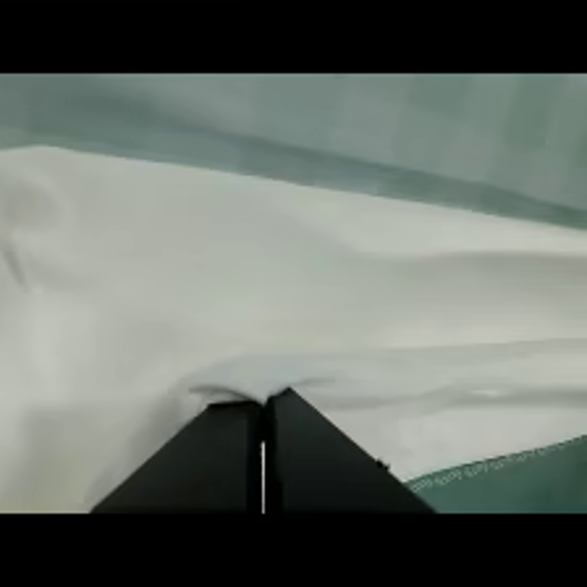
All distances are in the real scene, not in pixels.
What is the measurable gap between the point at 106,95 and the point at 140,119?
0.013 meters

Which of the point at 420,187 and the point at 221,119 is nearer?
the point at 221,119

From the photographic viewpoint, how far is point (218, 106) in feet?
0.704

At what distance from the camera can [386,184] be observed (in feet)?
0.915

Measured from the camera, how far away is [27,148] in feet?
0.599

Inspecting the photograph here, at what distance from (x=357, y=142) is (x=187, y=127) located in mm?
80

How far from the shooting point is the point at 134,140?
7.94 inches

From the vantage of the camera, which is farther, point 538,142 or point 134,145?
point 538,142

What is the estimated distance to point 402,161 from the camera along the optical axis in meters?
0.279

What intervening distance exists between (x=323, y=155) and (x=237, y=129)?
43 mm

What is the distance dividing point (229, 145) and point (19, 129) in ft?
0.235

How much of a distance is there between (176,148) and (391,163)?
106 millimetres

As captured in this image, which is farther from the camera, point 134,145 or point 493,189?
point 493,189

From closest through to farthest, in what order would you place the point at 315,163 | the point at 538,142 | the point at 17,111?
the point at 17,111, the point at 315,163, the point at 538,142

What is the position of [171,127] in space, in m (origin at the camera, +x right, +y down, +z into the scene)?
(-0.034, -0.058, 0.207)

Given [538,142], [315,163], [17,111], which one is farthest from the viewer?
[538,142]

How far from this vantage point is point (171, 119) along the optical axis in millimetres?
206

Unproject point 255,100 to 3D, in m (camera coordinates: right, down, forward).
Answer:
(-0.006, -0.072, 0.222)

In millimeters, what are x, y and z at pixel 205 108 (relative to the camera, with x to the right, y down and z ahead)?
(-23, -66, 212)

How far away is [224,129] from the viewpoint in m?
0.219

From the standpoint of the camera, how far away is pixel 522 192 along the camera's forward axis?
0.345m

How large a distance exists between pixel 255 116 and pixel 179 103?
31 mm

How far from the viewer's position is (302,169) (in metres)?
0.247
